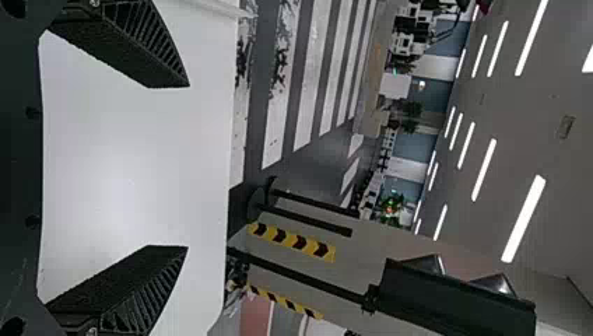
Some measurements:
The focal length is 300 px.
**Question:** Give me the range from the camera to pixel (325,311).
**Answer:** ~2.63 m.

**Question:** How far does the camera sit from pixel (263,55)?
**Answer:** ~2.22 m.

**Question:** What's the straight distance from pixel (325,311) over to pixel (396,118)?
**Answer:** ~13.05 m.

**Question:** How far is pixel (239,101) beyond pixel (123,79) as seen from the camera?
**Answer:** ~1.68 m.

**Question:** Which is at less depth: pixel (396,118) or pixel (558,294)?
**Answer:** Pixel (558,294).

